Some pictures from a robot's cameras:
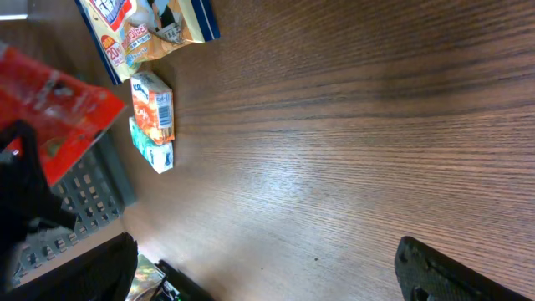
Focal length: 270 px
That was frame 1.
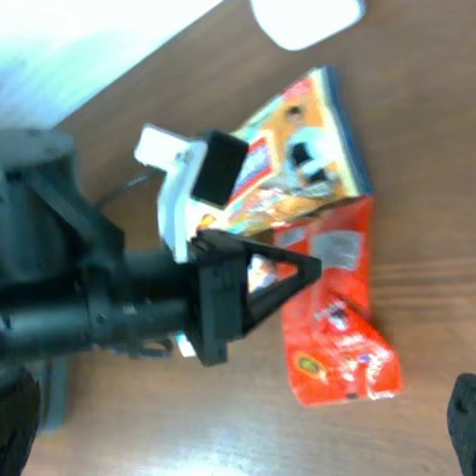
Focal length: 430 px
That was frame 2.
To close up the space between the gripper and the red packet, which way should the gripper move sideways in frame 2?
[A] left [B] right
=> B
